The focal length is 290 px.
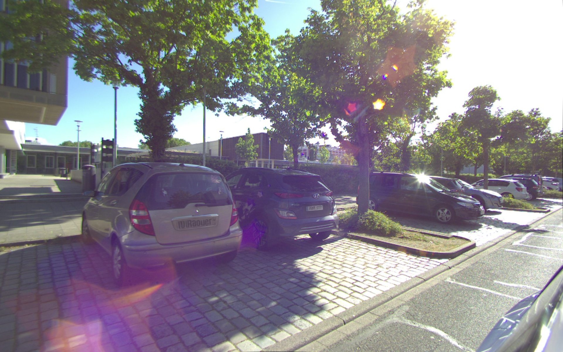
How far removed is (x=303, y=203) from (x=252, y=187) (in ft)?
3.98

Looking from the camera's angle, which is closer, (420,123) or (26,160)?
(420,123)

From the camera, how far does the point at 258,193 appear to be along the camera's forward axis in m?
5.81

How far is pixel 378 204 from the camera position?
440 inches

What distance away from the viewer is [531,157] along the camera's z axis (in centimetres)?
2489

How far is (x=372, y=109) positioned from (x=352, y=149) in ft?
52.3

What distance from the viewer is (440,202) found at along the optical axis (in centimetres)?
973

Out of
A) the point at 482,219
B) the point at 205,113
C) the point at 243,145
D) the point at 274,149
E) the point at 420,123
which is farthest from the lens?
the point at 274,149

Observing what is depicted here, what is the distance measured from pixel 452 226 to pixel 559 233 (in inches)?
102

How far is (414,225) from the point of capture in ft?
28.2

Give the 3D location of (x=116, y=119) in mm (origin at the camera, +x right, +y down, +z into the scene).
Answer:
(-7339, -2320, 13267)

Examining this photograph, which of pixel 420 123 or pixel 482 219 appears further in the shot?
pixel 420 123

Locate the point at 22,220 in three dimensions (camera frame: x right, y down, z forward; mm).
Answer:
(-6291, 1128, 7160)

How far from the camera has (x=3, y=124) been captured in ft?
81.9

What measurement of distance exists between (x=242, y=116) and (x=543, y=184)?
23.0 metres

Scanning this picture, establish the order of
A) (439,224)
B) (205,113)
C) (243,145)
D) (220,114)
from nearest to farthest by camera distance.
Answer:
(439,224), (205,113), (220,114), (243,145)

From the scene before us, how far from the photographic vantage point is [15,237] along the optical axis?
5608mm

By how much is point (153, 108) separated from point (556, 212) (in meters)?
18.3

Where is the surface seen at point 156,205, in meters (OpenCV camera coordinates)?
(-1.51, 0.40, 3.65)

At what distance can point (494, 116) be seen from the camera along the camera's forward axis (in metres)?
14.0

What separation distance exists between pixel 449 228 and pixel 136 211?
8.13 m

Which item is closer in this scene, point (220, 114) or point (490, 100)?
point (490, 100)

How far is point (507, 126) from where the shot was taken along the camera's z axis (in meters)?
14.6
